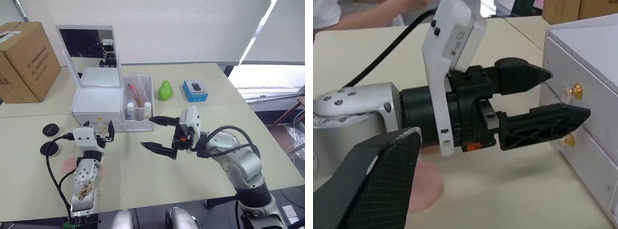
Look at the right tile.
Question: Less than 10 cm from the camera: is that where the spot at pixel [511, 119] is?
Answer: no

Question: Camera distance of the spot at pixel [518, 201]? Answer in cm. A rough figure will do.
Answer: 30 cm

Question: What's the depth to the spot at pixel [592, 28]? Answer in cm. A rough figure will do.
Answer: 34 cm

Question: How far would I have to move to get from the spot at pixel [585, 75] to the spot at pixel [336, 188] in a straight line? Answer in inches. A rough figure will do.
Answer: 10 in

